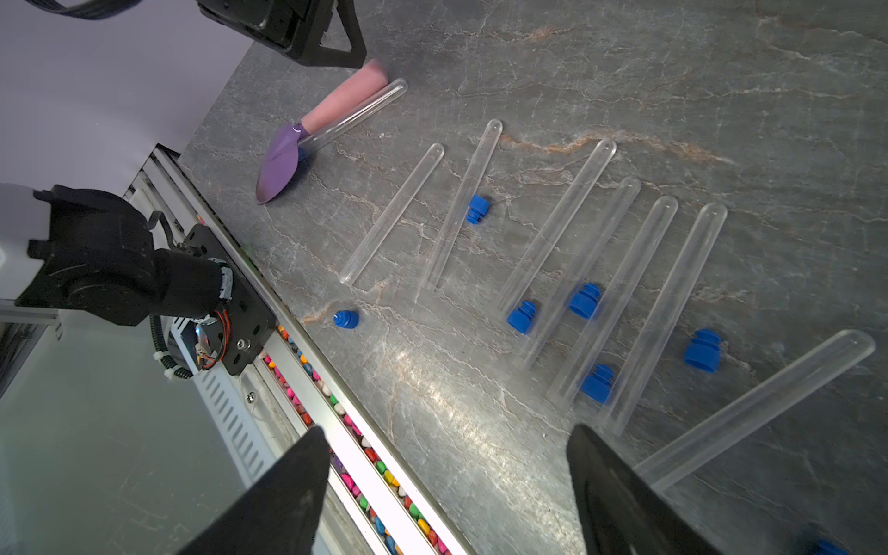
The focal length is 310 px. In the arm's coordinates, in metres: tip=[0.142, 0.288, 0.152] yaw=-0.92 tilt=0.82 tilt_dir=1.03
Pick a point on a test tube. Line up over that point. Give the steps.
Test tube: at (710, 438)
Spot straight below the gripper: (520, 401)
Gap right in the picture ≈ 0.108 m
Gap up in the picture ≈ -0.014 m
Picture right, in the arm's axes = (cos(yaw), sin(yaw)) = (cos(-0.92), sin(-0.92)) = (0.606, -0.796)
Picture up, in the arm's axes = (-sin(yaw), cos(yaw)) = (0.796, 0.606)
Move = gap right * picture right + gap up * picture up = 0.108 * (0.606, -0.796) + (-0.014) * (0.796, 0.606) = (0.054, -0.094) m
Goal = tip + move = (0.142, 0.288) + (0.054, -0.094) = (0.196, 0.194) m
Length of the move = sqrt(0.054^2 + (-0.094)^2) = 0.108 m
Lined up already (within 0.02 m)? 0.108 >= 0.02, so no
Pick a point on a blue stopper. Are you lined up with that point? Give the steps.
Blue stopper: at (704, 353)
Spot straight below the gripper: (520, 401)
Gap right in the picture ≈ 0.108 m
Gap up in the picture ≈ 0.030 m
Picture right, in the arm's axes = (cos(yaw), sin(yaw)) = (cos(-0.92), sin(-0.92)) = (0.606, -0.796)
Picture up, in the arm's axes = (-sin(yaw), cos(yaw)) = (0.796, 0.606)
Move = gap right * picture right + gap up * picture up = 0.108 * (0.606, -0.796) + 0.030 * (0.796, 0.606) = (0.089, -0.068) m
Goal = tip + move = (0.142, 0.288) + (0.089, -0.068) = (0.231, 0.220) m
Length of the move = sqrt(0.089^2 + (-0.068)^2) = 0.112 m
Lined up (within 0.02 m)? 0.112 >= 0.02, so no
